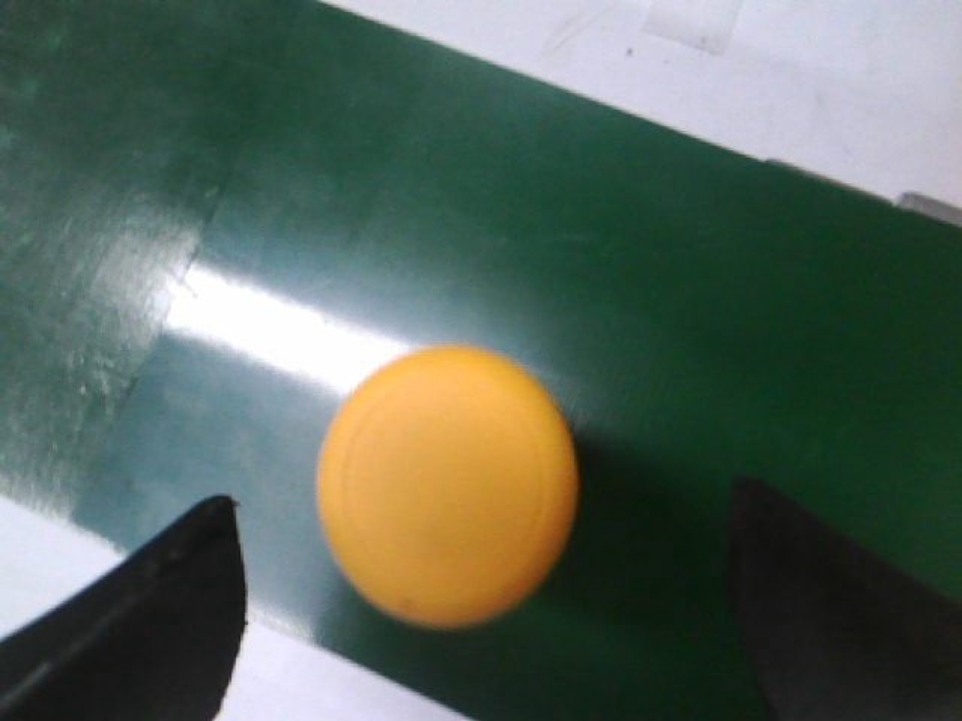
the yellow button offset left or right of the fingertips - left by 0.7 cm
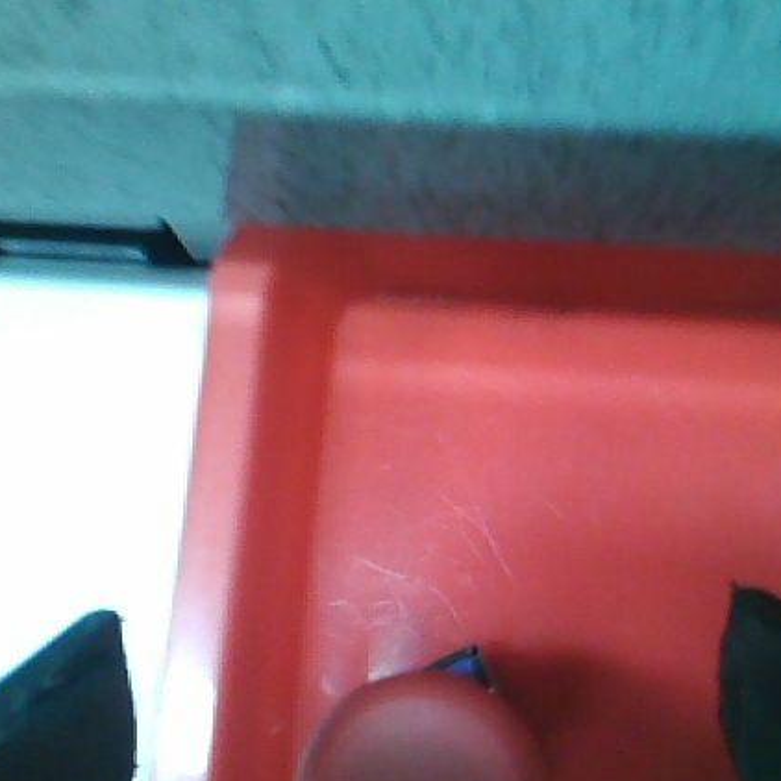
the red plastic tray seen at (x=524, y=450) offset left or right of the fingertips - right by 2.2 cm
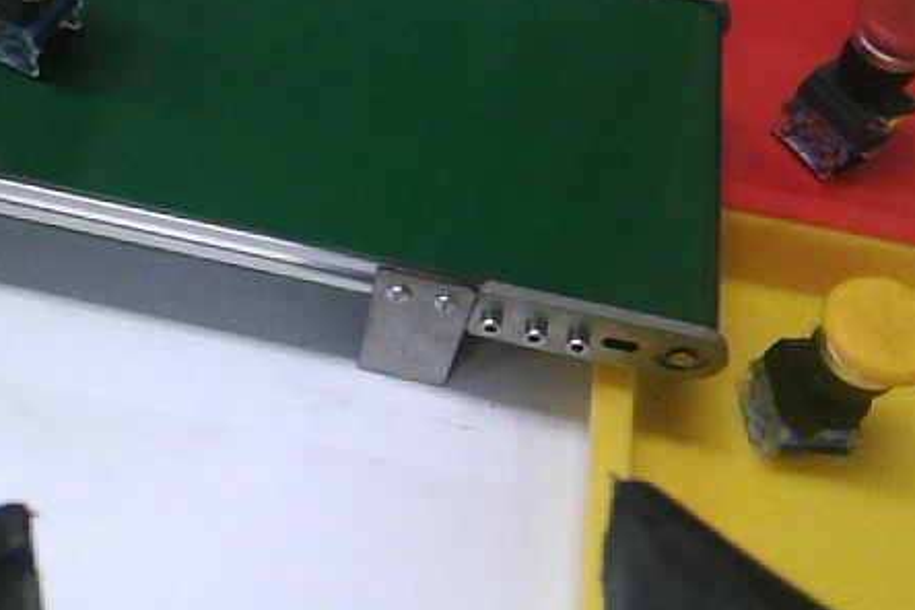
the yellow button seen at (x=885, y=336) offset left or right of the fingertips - right by 17.1 cm
